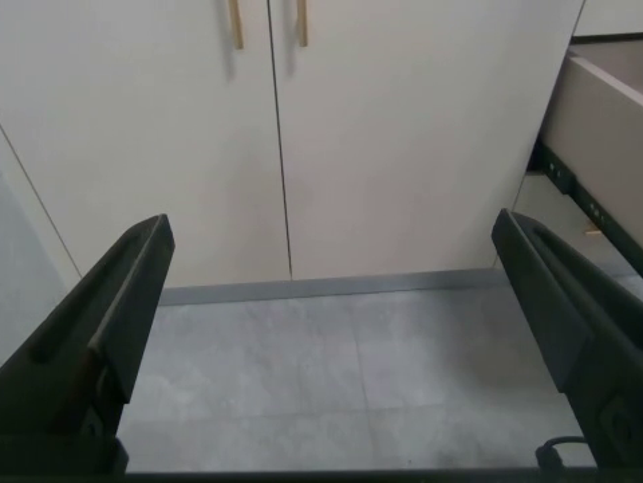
<question>Given the spot at (429,36) and the spot at (208,421), return the one closer to the camera.</question>
<answer>The spot at (429,36)</answer>
<question>If I drew a straight line from the spot at (208,421) to the spot at (228,324), how long would it be? A rough figure will do.</question>
<answer>Approx. 23 centimetres</answer>
<question>Q: distance between the spot at (429,36) and the spot at (216,389)? A rough figure will do.</question>
<answer>Approx. 71 centimetres</answer>
<question>Can you tell how far the spot at (216,389) is from the camera? A rough figure will do.</question>
<answer>Approx. 83 centimetres</answer>
<question>Give an estimate of the distance between the spot at (415,105) and the spot at (241,197). A rough figure will do.</question>
<answer>Approx. 32 centimetres</answer>
<question>Distance of the spot at (241,197) from the lens? A rough figure will do.</question>
<answer>Approx. 74 centimetres</answer>
<question>Work out which of the spot at (228,324) and the spot at (221,57) is closer to the camera.</question>
<answer>The spot at (221,57)</answer>
<question>Tell me the distance from the viewpoint to the spot at (415,105). A rough figure will do.</question>
<answer>Approx. 66 centimetres</answer>
